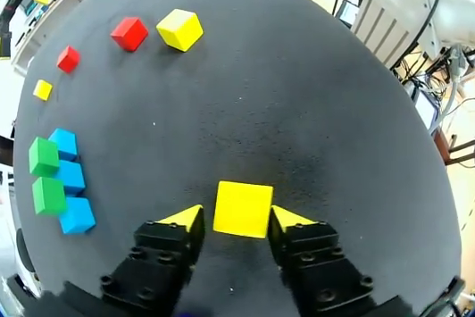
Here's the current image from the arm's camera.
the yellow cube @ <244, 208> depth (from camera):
9.3 cm
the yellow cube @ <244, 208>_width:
2.8 cm
